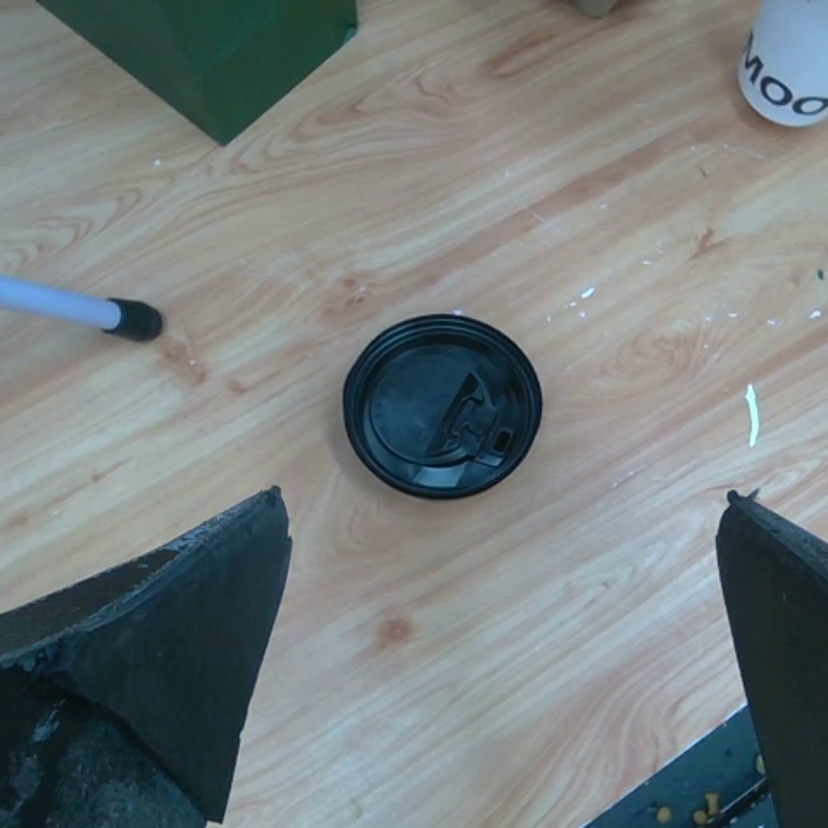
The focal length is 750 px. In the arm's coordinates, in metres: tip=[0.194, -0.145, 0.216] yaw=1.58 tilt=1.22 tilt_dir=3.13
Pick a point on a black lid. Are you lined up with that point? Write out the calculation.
Black lid: at (444, 392)
Where the gripper would land if lowered straight down: (479, 603)
Error right in the picture ≈ -0.019 m
Error up in the picture ≈ 0.098 m
Picture right, in the arm's axes = (cos(yaw), sin(yaw)) = (cos(1.58), sin(1.58)) = (-0.009, 1.000)
Picture up, in the arm's axes = (-sin(yaw), cos(yaw)) = (-1.000, -0.009)
Move = error right × picture right + error up × picture up = -0.019 × (-0.009, 1.000) + 0.098 × (-1.000, -0.009) = (-0.098, -0.020) m
Target = tip + move = (0.194, -0.145) + (-0.098, -0.020) = (0.096, -0.165) m
Length of the move = √((-0.098)² + (-0.020)²) = 0.100 m
Lined up (within 0.02 m)? 0.100 ≥ 0.02, so no
